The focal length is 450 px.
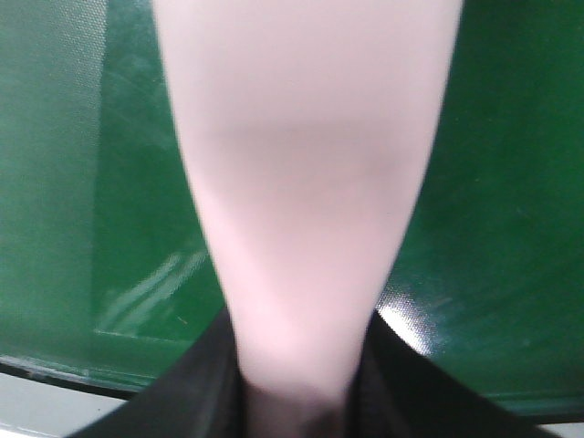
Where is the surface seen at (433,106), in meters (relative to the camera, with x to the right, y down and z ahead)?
(0.045, -0.031, 0.143)

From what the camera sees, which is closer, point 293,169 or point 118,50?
point 293,169

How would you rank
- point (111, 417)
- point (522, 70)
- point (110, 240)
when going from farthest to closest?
1. point (110, 240)
2. point (522, 70)
3. point (111, 417)

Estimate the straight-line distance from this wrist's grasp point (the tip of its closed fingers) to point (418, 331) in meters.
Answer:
0.114

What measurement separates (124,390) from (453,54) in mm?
218

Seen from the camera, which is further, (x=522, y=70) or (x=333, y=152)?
(x=522, y=70)

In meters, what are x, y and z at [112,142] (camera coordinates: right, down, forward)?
(-0.083, -0.028, 0.208)

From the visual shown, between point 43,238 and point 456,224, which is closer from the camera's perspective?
point 456,224

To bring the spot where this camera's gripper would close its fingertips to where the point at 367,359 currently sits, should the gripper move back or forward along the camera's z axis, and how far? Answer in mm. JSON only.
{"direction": "back", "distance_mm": 36}

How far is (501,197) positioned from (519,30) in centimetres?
6.4

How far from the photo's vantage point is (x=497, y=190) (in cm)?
18.5

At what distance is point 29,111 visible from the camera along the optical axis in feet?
0.687

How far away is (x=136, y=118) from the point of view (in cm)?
20.2

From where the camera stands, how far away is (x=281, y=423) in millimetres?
85

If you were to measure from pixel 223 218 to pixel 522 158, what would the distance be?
0.145 m

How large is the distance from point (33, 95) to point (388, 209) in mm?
191

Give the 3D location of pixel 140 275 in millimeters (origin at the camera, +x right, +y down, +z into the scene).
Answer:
(-75, 36, 224)

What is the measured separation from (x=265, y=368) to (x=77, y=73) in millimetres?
174

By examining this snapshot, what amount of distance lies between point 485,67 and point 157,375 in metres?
0.214

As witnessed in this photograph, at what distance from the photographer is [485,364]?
211 mm

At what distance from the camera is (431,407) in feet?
0.216

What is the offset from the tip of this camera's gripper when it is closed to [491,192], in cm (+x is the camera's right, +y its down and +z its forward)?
(8.1, -3.5, 6.5)

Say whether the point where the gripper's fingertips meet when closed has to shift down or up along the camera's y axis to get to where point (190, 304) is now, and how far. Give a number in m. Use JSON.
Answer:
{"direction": "down", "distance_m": 0.021}

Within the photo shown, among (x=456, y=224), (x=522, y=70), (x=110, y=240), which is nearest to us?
(x=522, y=70)

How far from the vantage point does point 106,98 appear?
0.203 meters

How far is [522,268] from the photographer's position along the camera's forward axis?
0.636 ft

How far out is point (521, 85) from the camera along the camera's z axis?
172 millimetres
